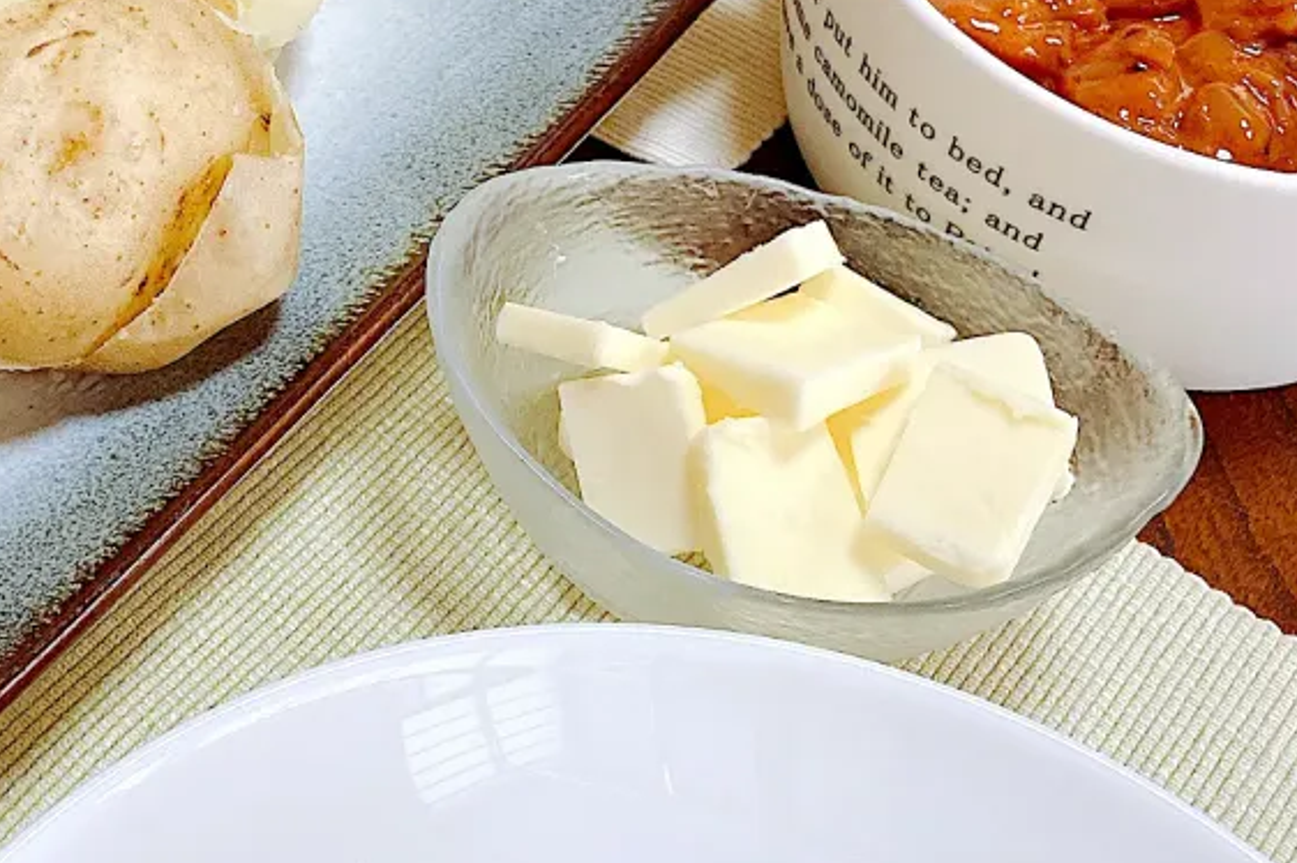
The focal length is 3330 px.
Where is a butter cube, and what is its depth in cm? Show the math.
Pixel: (797, 358)
Endpoints: (672, 354), (915, 358)
Apparent size = √((915 - 672)² + (358 - 354)²) = 243 px
Physical size ≈ 3.3 cm
Distance = focal length · physical size / apparent size = 3330 · 3.3 / 243 = 45.2 cm
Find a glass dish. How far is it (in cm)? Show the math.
Pixel: (688, 238)
Endpoints: (425, 287), (1173, 494)
Apparent size = √((1173 - 425)² + (494 - 287)²) = 776 px
Physical size ≈ 11.1 cm
Distance = focal length · physical size / apparent size = 3330 · 11.1 / 776 = 47.6 cm
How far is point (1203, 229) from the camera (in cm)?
46.7
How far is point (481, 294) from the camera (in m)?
0.483
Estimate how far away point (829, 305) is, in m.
0.464
